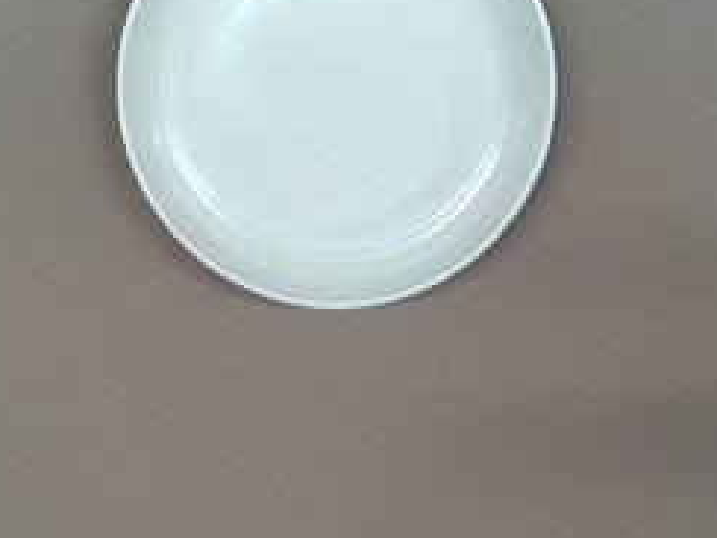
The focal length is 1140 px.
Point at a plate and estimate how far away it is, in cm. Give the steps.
Pixel: (333, 66)
Edges: (119, 86), (553, 86)
Size in pixels = 553 − 119 = 434 px
Actual size ≈ 19.7 cm
Distance from the camera = focal length × actual size / size in pixels = 1140 × 19.7 / 434 = 51.7 cm
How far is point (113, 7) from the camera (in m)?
0.524
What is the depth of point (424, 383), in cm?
57.7
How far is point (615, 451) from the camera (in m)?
0.588
